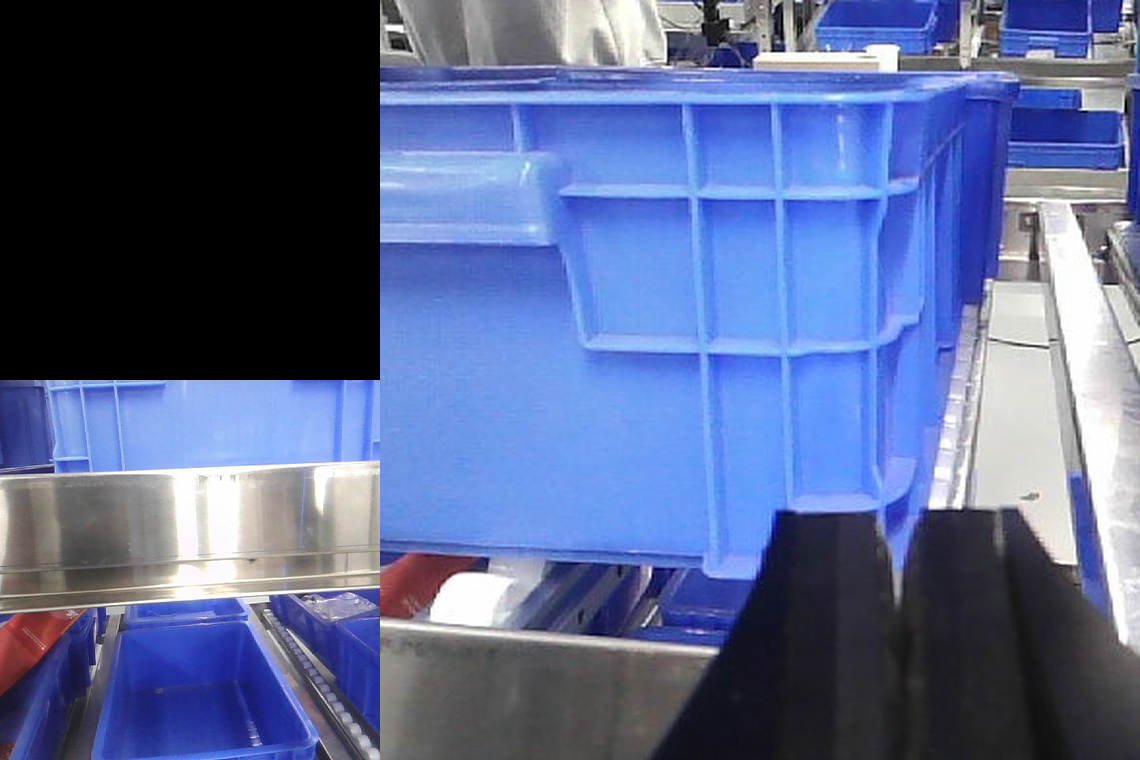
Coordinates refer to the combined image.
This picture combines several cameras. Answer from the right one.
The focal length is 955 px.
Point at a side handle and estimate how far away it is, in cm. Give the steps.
Pixel: (413, 200)
Edges: (414, 243), (415, 156)
Apparent span = sqrt((415 - 414)^2 + (243 - 156)^2) = 87 px
Actual span ≈ 2.6 cm
Depth = focal length * actual span / apparent span = 955 * 2.6 / 87 = 28.5 cm
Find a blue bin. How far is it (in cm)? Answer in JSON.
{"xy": [619, 309], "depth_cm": 30.2}
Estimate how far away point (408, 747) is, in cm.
27.4
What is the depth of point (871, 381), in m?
0.306
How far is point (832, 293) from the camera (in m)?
0.296
